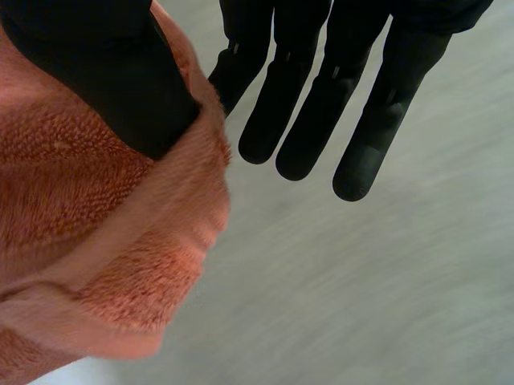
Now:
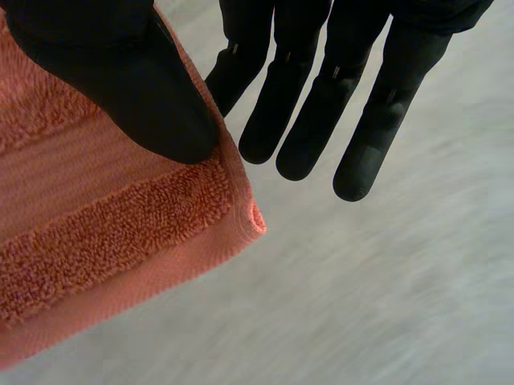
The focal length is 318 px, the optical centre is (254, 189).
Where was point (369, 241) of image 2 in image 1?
[491, 324]
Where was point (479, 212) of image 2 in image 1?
out of view
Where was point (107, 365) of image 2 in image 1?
out of view
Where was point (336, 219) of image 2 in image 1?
[449, 296]
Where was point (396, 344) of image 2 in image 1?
out of view
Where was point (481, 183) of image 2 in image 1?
out of view
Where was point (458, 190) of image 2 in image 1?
out of view
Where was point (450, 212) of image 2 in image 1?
out of view
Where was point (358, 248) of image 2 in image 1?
[477, 332]
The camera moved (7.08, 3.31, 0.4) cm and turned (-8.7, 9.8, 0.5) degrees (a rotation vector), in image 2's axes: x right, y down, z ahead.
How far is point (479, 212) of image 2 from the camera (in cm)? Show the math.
Same point in image 1: out of view, so can't triangulate
Depth ≈ 58.3 cm
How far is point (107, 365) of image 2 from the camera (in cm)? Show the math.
Same point in image 1: out of view, so can't triangulate
Depth ≈ 47.8 cm
